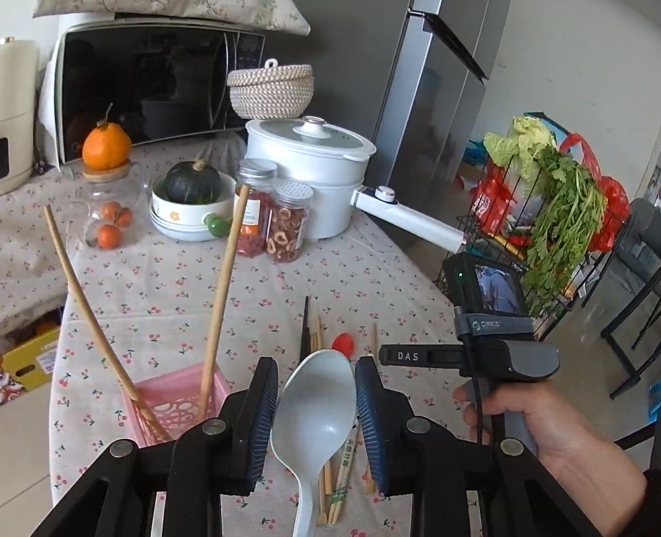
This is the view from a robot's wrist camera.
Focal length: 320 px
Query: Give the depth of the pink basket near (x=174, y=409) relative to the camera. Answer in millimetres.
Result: I'd estimate 205 millimetres.
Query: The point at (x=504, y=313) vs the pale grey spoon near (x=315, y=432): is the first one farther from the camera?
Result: Yes
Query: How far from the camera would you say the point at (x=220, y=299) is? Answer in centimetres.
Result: I'd say 18.4 centimetres.
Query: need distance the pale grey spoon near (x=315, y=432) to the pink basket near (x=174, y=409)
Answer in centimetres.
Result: I'd say 15.2 centimetres.
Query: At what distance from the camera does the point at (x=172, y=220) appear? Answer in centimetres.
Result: 44.9 centimetres, roughly.
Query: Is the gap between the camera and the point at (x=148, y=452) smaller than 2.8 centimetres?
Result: No
